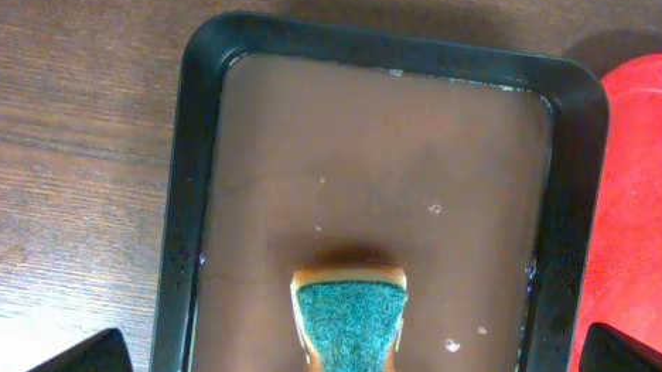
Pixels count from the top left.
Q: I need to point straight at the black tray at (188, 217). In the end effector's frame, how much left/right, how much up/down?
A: left: 7.9cm, down: 3.4cm
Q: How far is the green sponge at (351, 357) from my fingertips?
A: ~12.3cm
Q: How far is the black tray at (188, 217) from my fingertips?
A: ~14.4cm
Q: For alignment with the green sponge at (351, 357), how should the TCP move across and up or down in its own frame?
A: left: 0.3cm, down: 9.0cm
